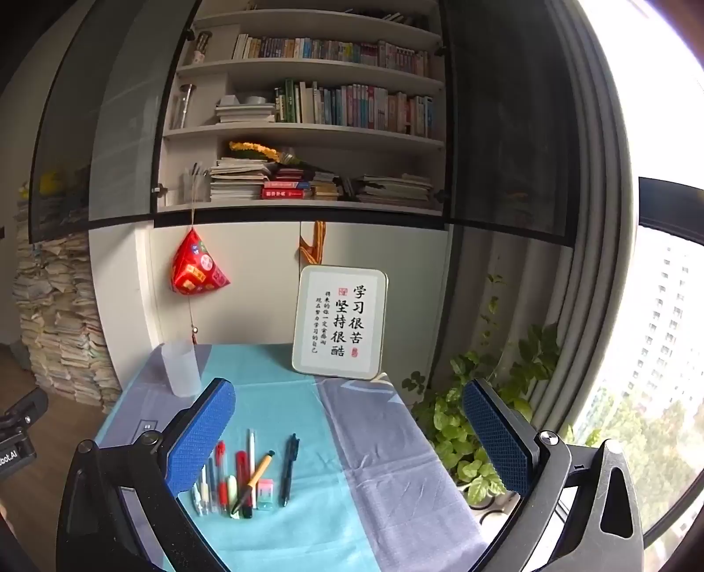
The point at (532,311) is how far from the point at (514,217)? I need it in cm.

~26.8cm

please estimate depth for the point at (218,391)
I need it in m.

Its depth is about 0.095m.

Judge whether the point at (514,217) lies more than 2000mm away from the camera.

no

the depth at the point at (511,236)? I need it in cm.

About 69.2cm.

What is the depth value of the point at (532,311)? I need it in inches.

25.3in from the camera.

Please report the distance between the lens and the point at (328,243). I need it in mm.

I'd say 844mm.

